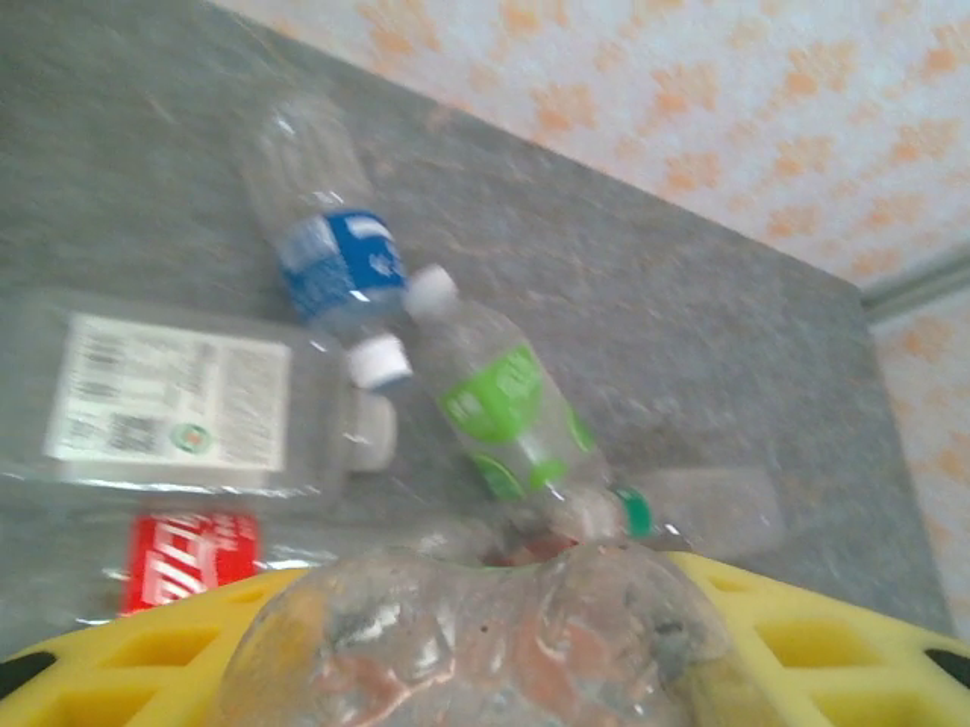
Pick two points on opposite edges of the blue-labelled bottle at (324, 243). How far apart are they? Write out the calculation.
Real span ≈ 5.9 cm
Edges: (279, 262), (382, 219)
Span in the image = √((382 - 279)² + (262 - 219)²) = 112 px
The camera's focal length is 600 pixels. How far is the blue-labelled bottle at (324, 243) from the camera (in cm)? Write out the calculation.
Distance = focal length × real span / span in the image = 600 × 5.9 / 112 = 31.6 cm
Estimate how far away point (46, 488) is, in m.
0.22
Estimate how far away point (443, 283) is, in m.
0.34
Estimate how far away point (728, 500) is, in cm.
38.9
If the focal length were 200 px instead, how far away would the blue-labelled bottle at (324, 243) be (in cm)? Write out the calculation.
Distance = focal length × real span / span in the image = 200 × 5.9 / 112 = 10.5 cm
